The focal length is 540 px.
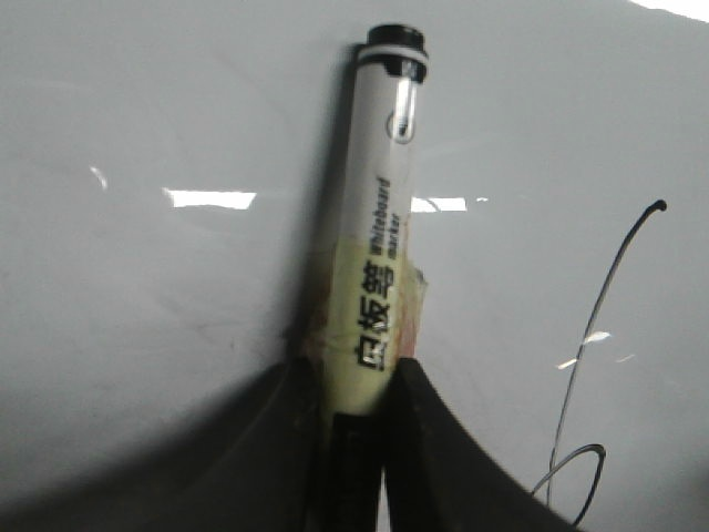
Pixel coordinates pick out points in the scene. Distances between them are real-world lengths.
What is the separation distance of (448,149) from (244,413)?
0.263 ft

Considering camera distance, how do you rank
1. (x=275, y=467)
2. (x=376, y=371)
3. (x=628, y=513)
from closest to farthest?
(x=275, y=467) → (x=376, y=371) → (x=628, y=513)

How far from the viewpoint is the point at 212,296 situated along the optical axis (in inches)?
4.60

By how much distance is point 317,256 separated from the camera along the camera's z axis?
0.125m

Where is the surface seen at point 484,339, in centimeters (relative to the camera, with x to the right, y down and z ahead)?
(3.6, 2.7, 15.3)

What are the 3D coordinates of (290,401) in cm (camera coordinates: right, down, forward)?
(-1.1, 2.7, 9.3)

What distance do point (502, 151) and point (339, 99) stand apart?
5.0 centimetres

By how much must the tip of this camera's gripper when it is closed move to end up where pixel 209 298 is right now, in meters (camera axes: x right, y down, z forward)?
(-0.031, -0.021, 0.001)

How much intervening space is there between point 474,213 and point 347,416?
6.8 centimetres

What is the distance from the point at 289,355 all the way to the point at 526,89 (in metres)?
0.093

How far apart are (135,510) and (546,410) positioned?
0.118 m

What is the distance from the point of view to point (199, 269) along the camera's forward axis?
0.377 feet

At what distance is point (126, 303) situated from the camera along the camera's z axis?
10.9cm

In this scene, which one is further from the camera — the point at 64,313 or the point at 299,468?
the point at 64,313

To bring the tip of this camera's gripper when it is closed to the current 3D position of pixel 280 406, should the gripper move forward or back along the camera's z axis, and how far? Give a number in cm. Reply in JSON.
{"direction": "back", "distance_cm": 2.6}

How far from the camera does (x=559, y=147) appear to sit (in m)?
0.156

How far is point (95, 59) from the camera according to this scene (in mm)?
99

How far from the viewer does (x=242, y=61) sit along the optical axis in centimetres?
11.1

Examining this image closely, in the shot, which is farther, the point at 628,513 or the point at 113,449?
the point at 628,513

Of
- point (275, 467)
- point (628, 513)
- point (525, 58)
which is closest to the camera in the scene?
point (275, 467)

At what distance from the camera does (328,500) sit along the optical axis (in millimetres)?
102

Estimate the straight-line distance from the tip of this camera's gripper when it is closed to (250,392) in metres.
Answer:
0.024

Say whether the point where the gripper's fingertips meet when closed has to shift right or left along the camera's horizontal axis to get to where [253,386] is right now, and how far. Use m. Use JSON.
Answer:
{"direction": "left", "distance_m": 0.023}

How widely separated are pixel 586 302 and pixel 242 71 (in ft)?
0.406

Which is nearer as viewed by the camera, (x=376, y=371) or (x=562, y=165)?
(x=376, y=371)

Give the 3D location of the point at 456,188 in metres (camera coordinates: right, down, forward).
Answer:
(0.026, -0.014, 0.141)

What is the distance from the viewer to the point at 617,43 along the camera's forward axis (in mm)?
159
